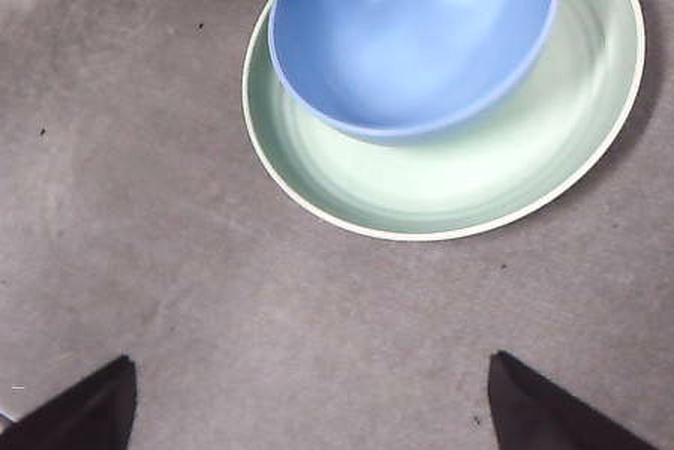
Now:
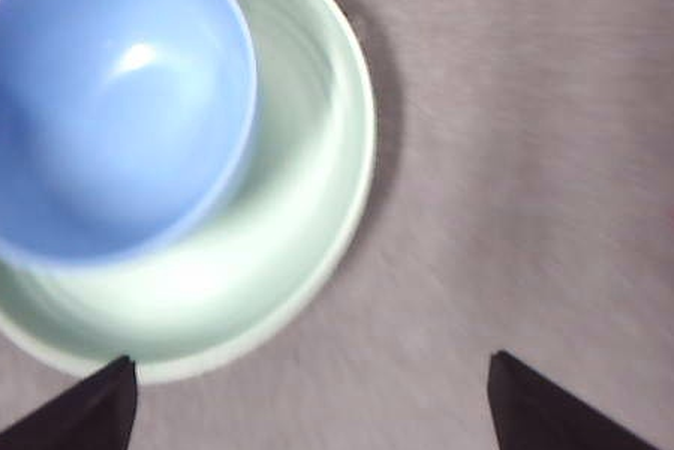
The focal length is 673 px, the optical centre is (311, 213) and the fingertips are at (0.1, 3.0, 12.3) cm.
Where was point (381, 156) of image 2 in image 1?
[631, 119]
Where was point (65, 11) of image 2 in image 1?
out of view
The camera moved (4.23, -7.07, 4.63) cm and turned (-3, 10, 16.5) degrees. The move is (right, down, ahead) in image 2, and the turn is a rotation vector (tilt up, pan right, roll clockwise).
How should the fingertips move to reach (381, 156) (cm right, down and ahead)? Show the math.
Match in image 1: (631, 119)
Lens distortion: small
Corrected for the turn = (631, 119) rotated by (3, -10, -16.5) degrees = (459, 23)
Parallax in y = 23 − 156 = -133 px
Pixels from centre = 23 − 213 = -190 px
Depth = (focal length × move down − pixels from centre × move ahead) ÷ parallax = (673 × (-7.07) − (-190) × 4.63) ÷ (-133) = (-4758.11 − (-879.7)) ÷ (-133) = -3878.41 ÷ (-133) = 29.2 cm
Right of the camera = (x − centre x) × depth ÷ focal length = (381 − 311) × 29.2 ÷ 673 = 3.0 cm
Down from the camera = (y − centre y) × depth ÷ focal length = (156 − 213) × 29.2 ÷ 673 = -2.5 cm
Offset = (right, down, depth) − fingertips = (3.0, -2.5, 29.2) − (0.1, 3.0, 12.3) = (2.9, -5.5, 16.9) cm
If I closed now, would that point be between the fingertips? no
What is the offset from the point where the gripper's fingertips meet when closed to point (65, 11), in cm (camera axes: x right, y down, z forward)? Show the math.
Match in image 1: out of view, so can't triangulate
Estimated depth ≈ 30.9 cm
Right of the camera = (x − centre x) × depth ÷ focal length = (65 − 311) × 30.9 ÷ 673 = -11.3 cm
Down from the camera = (y − centre y) × depth ÷ focal length = (11 − 213) × 30.9 ÷ 673 = -9.3 cm
Offset = (right, down, depth) − fingertips = (-11.3, -9.3, 30.9) − (0.1, 3.0, 12.3) = (-11.4, -12.3, 18.6) cm
If I closed now, would that point be between the fingertips? no
